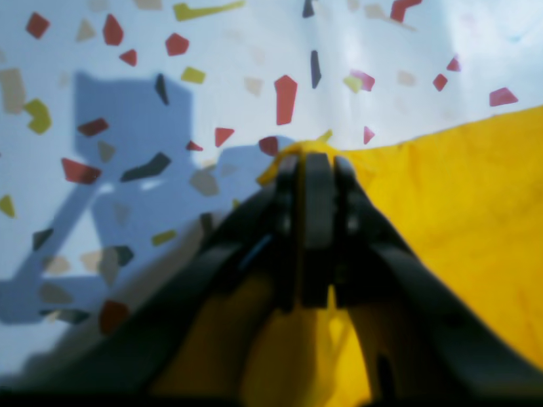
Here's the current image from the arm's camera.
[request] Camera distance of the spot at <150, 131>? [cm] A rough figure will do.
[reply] Maybe 15 centimetres.
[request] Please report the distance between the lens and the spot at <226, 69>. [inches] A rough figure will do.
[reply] It's 6 inches away.
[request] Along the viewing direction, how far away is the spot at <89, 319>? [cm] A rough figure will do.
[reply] About 15 centimetres.
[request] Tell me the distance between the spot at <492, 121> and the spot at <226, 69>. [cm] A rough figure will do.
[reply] About 12 centimetres.
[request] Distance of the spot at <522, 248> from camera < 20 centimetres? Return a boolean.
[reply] True
